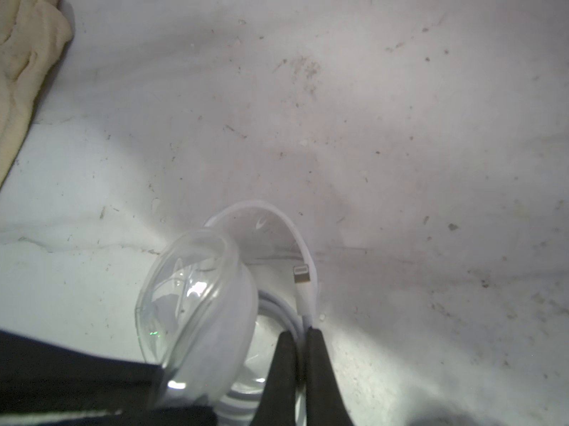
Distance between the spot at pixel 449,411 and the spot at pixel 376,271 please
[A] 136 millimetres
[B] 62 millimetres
[B]
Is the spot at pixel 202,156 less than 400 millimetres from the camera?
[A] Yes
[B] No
[A]
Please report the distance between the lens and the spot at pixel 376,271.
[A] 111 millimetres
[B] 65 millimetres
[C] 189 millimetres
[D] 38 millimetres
[A]
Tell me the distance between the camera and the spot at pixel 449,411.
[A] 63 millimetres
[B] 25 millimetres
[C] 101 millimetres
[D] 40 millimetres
[C]
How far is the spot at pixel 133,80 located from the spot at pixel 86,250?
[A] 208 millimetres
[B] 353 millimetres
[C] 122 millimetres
[C]
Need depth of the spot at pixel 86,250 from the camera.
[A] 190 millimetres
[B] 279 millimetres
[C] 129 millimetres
[A]
